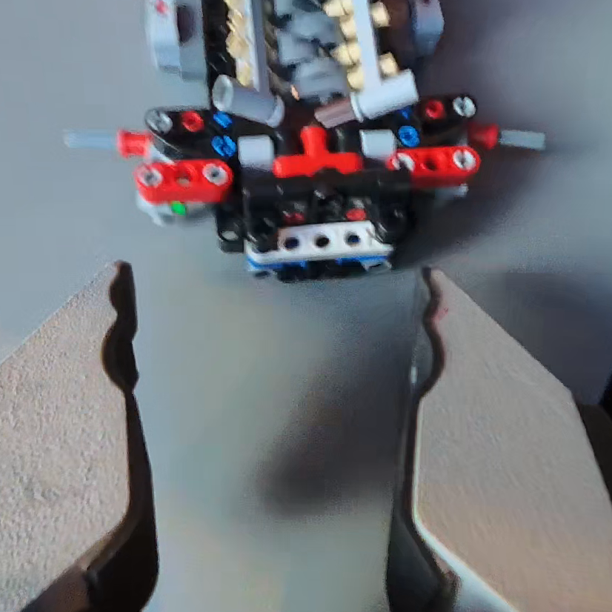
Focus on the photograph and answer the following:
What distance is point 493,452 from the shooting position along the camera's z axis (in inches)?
3.28

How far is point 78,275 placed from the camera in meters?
0.166

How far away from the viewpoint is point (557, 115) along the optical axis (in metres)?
0.200

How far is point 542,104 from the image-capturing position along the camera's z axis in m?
0.201

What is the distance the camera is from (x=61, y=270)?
16.6 centimetres

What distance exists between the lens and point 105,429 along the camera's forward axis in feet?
0.277

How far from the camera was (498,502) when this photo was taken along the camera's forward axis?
0.249ft

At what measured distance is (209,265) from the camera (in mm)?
172

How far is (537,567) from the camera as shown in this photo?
6.8cm
